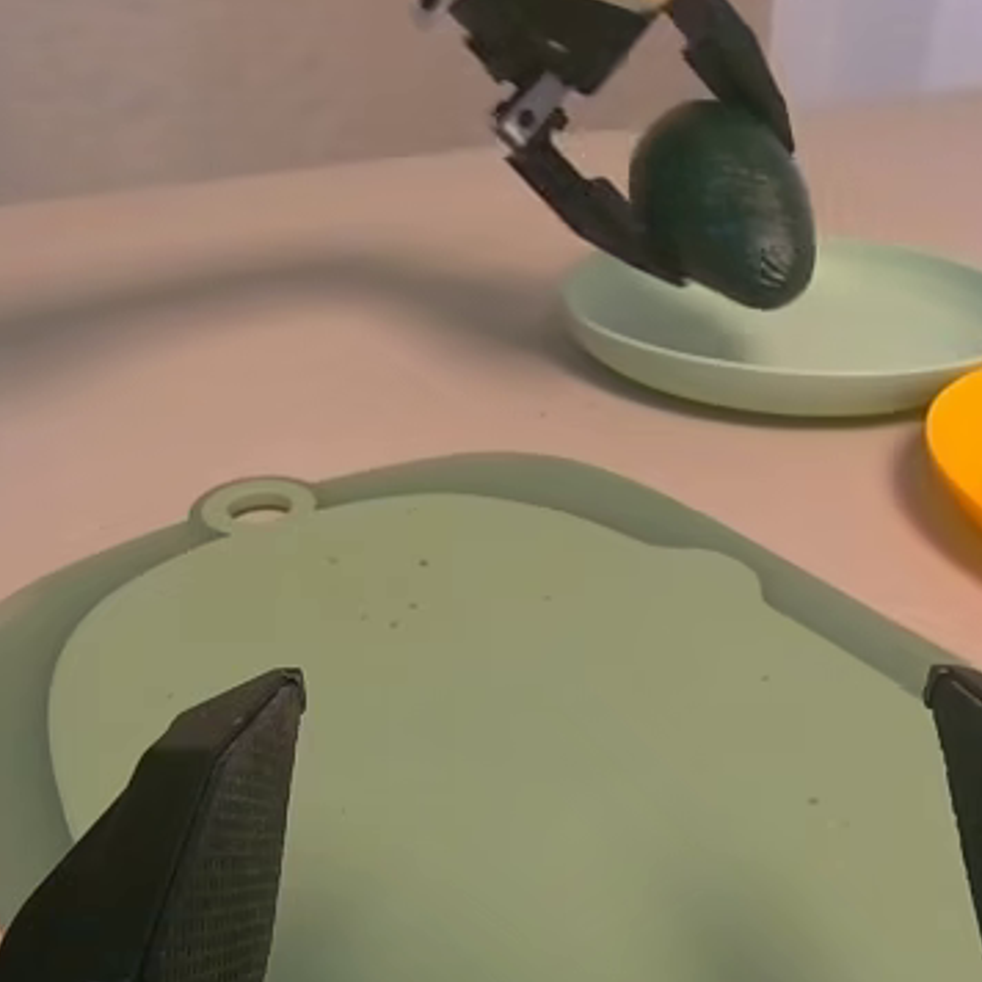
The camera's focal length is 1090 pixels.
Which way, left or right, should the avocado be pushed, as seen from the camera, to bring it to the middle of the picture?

Left

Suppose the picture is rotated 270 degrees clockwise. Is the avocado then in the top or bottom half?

Top

